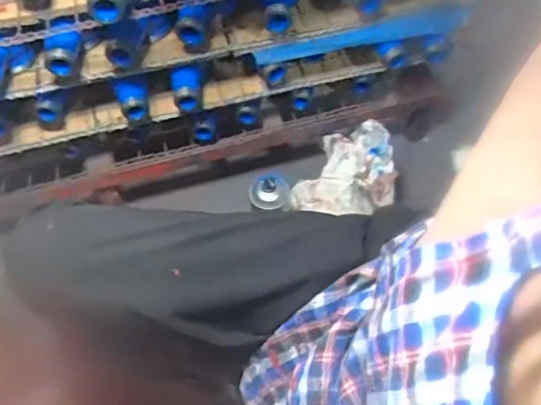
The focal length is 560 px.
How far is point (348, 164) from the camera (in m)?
0.841
